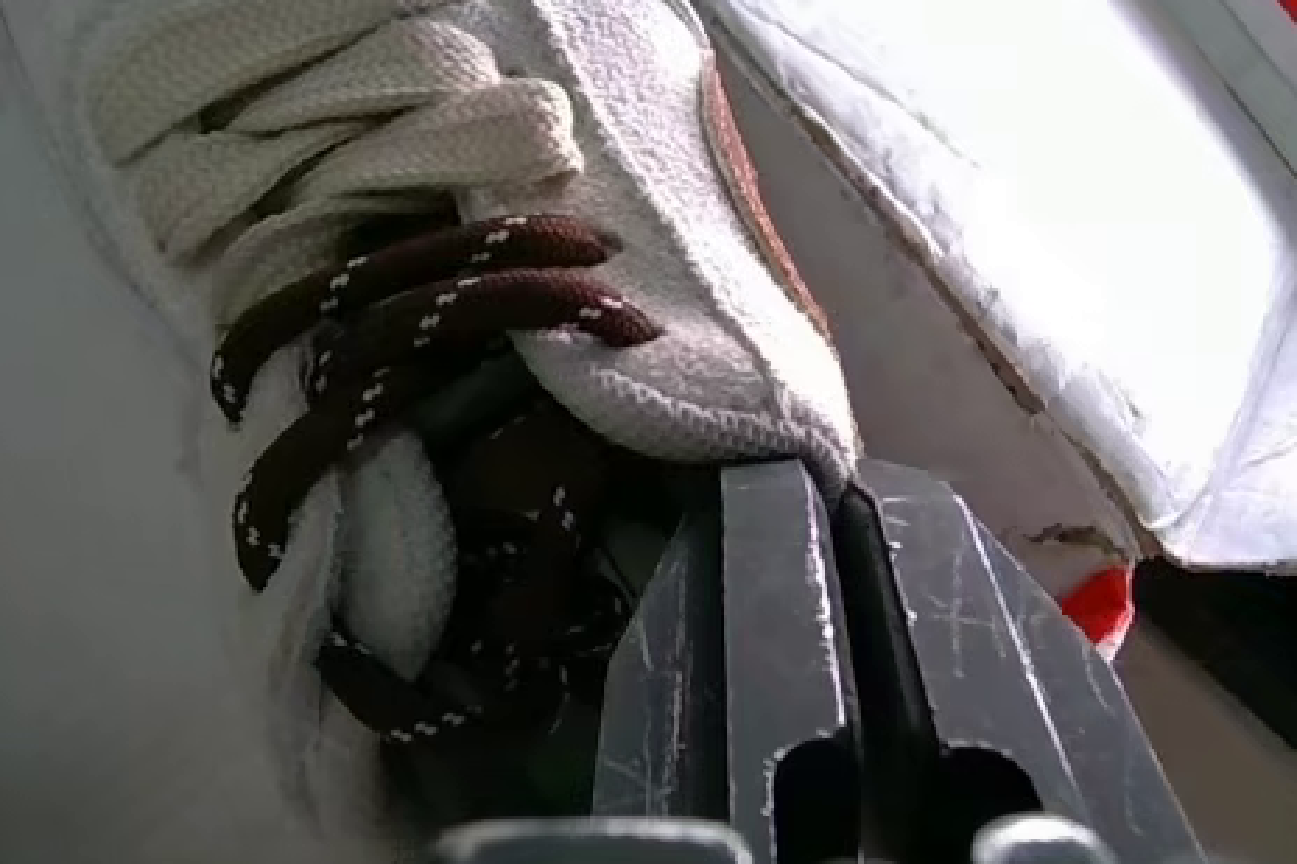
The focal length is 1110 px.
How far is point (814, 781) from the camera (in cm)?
6.5
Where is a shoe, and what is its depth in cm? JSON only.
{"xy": [342, 37], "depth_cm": 9.9}
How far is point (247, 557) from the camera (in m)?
0.092
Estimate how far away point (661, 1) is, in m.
0.118
